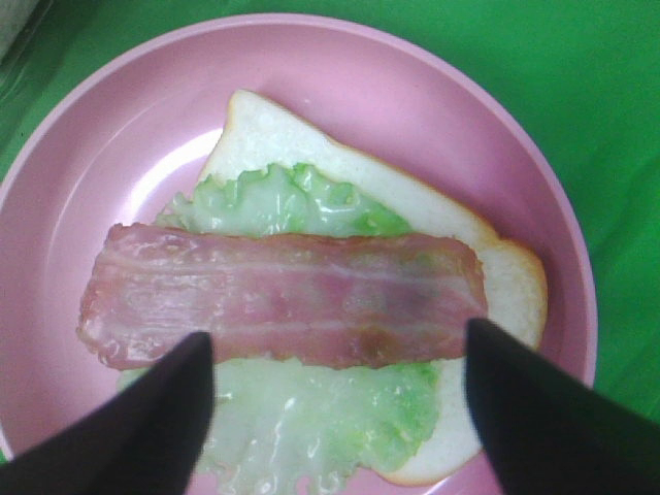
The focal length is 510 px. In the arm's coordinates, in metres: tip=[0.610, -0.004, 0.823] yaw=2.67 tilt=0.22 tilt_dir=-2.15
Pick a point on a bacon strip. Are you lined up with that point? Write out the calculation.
Bacon strip: pixel (328, 301)
Going straight down, the gripper lands at: (325, 317)
Gap right in the image ≈ 0.001 m
Gap up in the image ≈ 0.005 m
Image right, in the arm's axes = (cos(yaw), sin(yaw)) = (cos(2.67), sin(2.67)) = (-0.891, 0.454)
Image up, in the arm's axes = (-sin(yaw), cos(yaw)) = (-0.454, -0.891)
Move = gap right · image right + gap up · image up = 0.001 · (-0.891, 0.454) + 0.005 · (-0.454, -0.891) = (-0.003, -0.004) m
Goal = tip + move = (0.610, -0.004) + (-0.003, -0.004) = (0.607, -0.008) m
Distance to move = √((-0.003)² + (-0.004)²) = 0.005 m
Lined up (within 0.02 m)? 0.005 < 0.02, so yes
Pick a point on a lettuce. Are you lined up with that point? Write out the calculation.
Lettuce: pixel (292, 422)
Going straight down, the gripper lands at: (325, 317)
Gap right in the image ≈ -0.010 m
Gap up in the image ≈ -0.043 m
Image right, in the arm's axes = (cos(yaw), sin(yaw)) = (cos(2.67), sin(2.67)) = (-0.891, 0.454)
Image up, in the arm's axes = (-sin(yaw), cos(yaw)) = (-0.454, -0.891)
Move = gap right · image right + gap up · image up = -0.010 · (-0.891, 0.454) + (-0.043) · (-0.454, -0.891) = (0.028, 0.034) m
Goal = tip + move = (0.610, -0.004) + (0.028, 0.034) = (0.638, 0.030) m
Distance to move = √(0.028² + 0.034²) = 0.044 m
Lined up (within 0.02 m)? 0.044 ≥ 0.02, so no
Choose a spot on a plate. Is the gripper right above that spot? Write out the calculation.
Plate: pixel (127, 141)
Going straight down, the gripper lands at: (325, 317)
Gap right in the image ≈ -0.072 m
Gap up in the image ≈ 0.052 m
Image right, in the arm's axes = (cos(yaw), sin(yaw)) = (cos(2.67), sin(2.67)) = (-0.891, 0.454)
Image up, in the arm's axes = (-sin(yaw), cos(yaw)) = (-0.454, -0.891)
Move = gap right · image right + gap up · image up = -0.072 · (-0.891, 0.454) + 0.052 · (-0.454, -0.891) = (0.041, -0.079) m
Goal = tip + move = (0.610, -0.004) + (0.041, -0.079) = (0.651, -0.083) m
Distance to move = √(0.041² + (-0.079)²) = 0.089 m
Lined up (within 0.02 m)? 0.089 ≥ 0.02, so no
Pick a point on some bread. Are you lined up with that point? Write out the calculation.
Bread: pixel (262, 134)
Going straight down, the gripper lands at: (325, 317)
Gap right in the image ≈ -0.021 m
Gap up in the image ≈ 0.054 m
Image right, in the arm's axes = (cos(yaw), sin(yaw)) = (cos(2.67), sin(2.67)) = (-0.891, 0.454)
Image up, in the arm's axes = (-sin(yaw), cos(yaw)) = (-0.454, -0.891)
Move = gap right · image right + gap up · image up = -0.021 · (-0.891, 0.454) + 0.054 · (-0.454, -0.891) = (-0.006, -0.058) m
Goal = tip + move = (0.610, -0.004) + (-0.006, -0.058) = (0.604, -0.062) m
Distance to move = √((-0.006)² + (-0.058)²) = 0.058 m
Lined up (within 0.02 m)? 0.058 ≥ 0.02, so no
